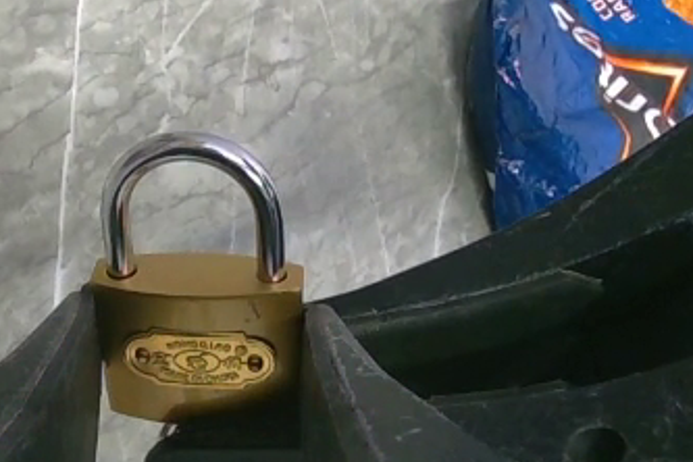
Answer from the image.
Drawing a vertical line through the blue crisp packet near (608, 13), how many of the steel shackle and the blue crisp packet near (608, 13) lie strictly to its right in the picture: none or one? none
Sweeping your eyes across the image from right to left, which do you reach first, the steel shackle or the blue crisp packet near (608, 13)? the blue crisp packet
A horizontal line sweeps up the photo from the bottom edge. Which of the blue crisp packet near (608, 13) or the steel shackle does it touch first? the steel shackle
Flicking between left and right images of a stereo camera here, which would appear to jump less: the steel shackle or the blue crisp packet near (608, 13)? the blue crisp packet
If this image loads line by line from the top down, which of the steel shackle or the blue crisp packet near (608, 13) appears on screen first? the blue crisp packet
